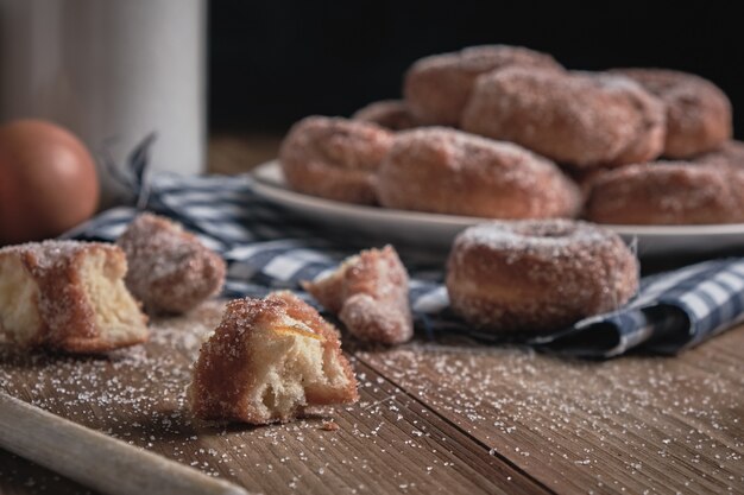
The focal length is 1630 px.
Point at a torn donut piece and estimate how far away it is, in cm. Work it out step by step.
Pixel: (270, 363)
Edges: (193, 379), (340, 349)
Span in the image = sqrt((340 - 193)**2 + (379 - 349)**2) = 150 px
True span ~ 4.5 cm
Depth = focal length * true span / span in the image = 1630 * 4.5 / 150 = 48.9 cm
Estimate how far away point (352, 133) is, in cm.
72.7
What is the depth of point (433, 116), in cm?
76.1
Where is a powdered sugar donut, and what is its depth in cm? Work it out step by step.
Pixel: (568, 115)
Edges: (471, 101), (663, 129)
Span in the image = sqrt((663 - 471)**2 + (129 - 101)**2) = 194 px
True span ~ 8.4 cm
Depth = focal length * true span / span in the image = 1630 * 8.4 / 194 = 70.6 cm
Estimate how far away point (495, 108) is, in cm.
70.6
